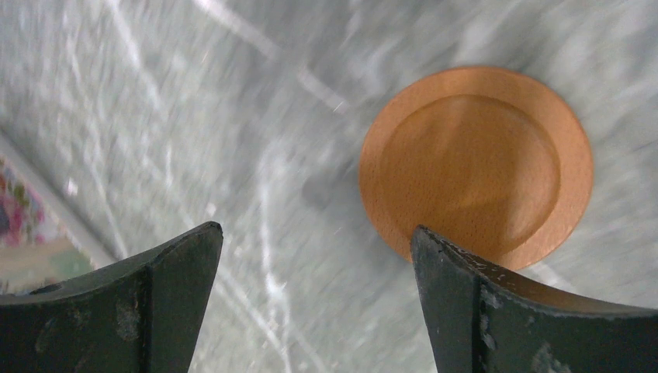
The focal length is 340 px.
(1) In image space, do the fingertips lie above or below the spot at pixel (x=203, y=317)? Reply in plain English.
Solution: The fingertips appear above the spot at pixel (x=203, y=317) in the 2D image.
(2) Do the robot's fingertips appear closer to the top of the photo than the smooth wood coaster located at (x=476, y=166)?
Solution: No.
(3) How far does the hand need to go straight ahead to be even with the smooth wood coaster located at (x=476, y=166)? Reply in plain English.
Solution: The smooth wood coaster located at (x=476, y=166) lies ahead of the gripper tips, along the gripper axis, by 14 millimeters.
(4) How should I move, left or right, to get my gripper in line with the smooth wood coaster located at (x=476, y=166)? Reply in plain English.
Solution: In the photo, the smooth wood coaster located at (x=476, y=166) is found to the right of the gripper.
